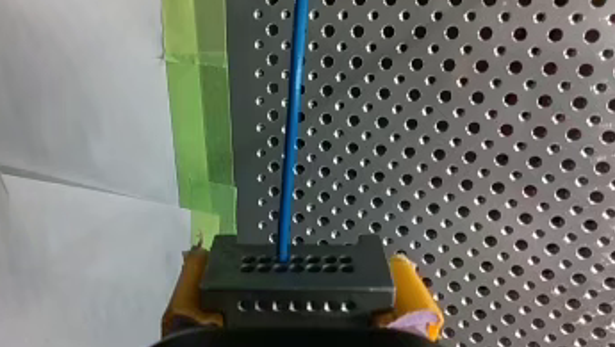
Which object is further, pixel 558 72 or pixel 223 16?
pixel 223 16

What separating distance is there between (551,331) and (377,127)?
0.642 ft

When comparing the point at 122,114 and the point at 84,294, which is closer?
the point at 122,114

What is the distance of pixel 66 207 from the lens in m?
0.479

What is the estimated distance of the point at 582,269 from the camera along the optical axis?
373mm

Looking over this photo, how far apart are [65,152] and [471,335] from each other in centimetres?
36.9

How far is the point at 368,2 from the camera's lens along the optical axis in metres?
0.356

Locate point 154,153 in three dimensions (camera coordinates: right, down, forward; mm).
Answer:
(-125, -16, 434)

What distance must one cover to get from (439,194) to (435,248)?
4.2 cm

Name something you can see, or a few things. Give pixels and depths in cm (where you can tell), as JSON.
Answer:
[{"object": "blue cable", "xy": [293, 118]}, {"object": "dark connector", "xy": [298, 276], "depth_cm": 11.5}]

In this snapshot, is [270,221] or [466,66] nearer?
[466,66]

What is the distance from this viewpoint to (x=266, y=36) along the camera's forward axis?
0.380m

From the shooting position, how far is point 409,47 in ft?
1.173

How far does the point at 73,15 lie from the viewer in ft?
1.364

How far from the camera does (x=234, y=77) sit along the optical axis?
39.6cm

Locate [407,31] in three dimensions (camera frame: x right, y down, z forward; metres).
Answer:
(0.065, -0.092, 0.355)

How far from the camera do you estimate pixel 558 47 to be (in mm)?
336

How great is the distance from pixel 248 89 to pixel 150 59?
0.081 metres
